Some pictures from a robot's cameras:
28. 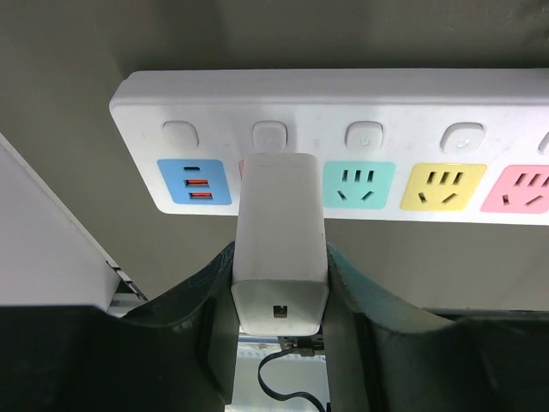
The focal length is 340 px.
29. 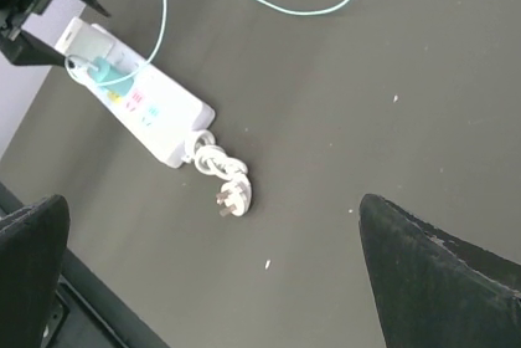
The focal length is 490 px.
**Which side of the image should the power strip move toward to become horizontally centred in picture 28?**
left

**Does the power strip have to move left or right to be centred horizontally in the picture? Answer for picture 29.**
right

